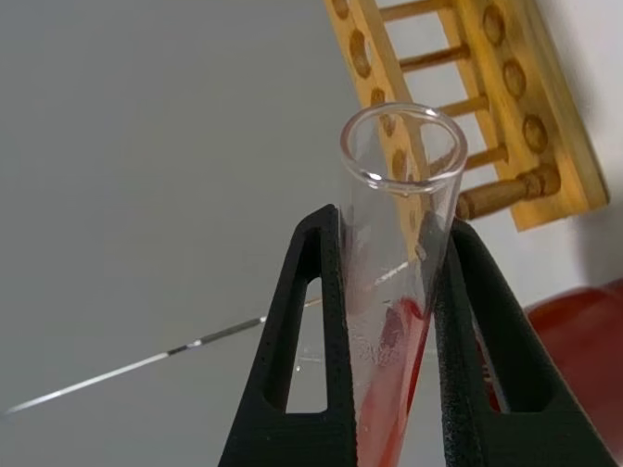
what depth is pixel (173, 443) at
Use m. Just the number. 0.442
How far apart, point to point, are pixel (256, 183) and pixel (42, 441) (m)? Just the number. 0.244
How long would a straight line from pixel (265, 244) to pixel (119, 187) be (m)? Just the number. 0.117
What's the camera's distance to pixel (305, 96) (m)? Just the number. 0.491
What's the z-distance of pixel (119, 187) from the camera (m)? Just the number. 0.455
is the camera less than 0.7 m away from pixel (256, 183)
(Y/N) Y
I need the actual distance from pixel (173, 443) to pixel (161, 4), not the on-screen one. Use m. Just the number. 0.337
